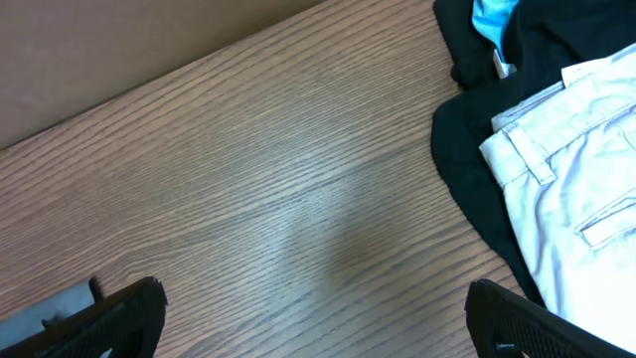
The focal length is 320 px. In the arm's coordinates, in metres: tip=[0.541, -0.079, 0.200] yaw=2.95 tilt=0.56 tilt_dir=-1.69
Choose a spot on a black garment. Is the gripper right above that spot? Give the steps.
Black garment: at (563, 33)
Where the gripper would land: (325, 243)
Error right in the image: about 0.200 m
Error up in the image: about 0.178 m
Image right, in the arm's axes = (cos(yaw), sin(yaw)) = (cos(2.95), sin(2.95)) = (-0.982, 0.190)
Image up, in the arm's axes = (-sin(yaw), cos(yaw)) = (-0.190, -0.982)
Move = error right * image right + error up * image up = 0.200 * (-0.982, 0.190) + 0.178 * (-0.190, -0.982) = (-0.230, -0.137) m
Goal = tip + move = (0.541, -0.079) + (-0.230, -0.137) = (0.311, -0.216) m
Length of the move = sqrt((-0.230)^2 + (-0.137)^2) = 0.268 m
Lined up (within 0.02 m)? 0.268 >= 0.02, so no
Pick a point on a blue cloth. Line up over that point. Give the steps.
Blue cloth: at (489, 20)
Where the gripper would land: (325, 243)
Error right in the image: about 0.146 m
Error up in the image: about 0.199 m
Image right, in the arm's axes = (cos(yaw), sin(yaw)) = (cos(2.95), sin(2.95)) = (-0.982, 0.190)
Image up, in the arm's axes = (-sin(yaw), cos(yaw)) = (-0.190, -0.982)
Move = error right * image right + error up * image up = 0.146 * (-0.982, 0.190) + 0.199 * (-0.190, -0.982) = (-0.181, -0.168) m
Goal = tip + move = (0.541, -0.079) + (-0.181, -0.168) = (0.360, -0.247) m
Length of the move = sqrt((-0.181)^2 + (-0.168)^2) = 0.247 m
Lined up before the move (within 0.02 m)? 0.247 >= 0.02, so no
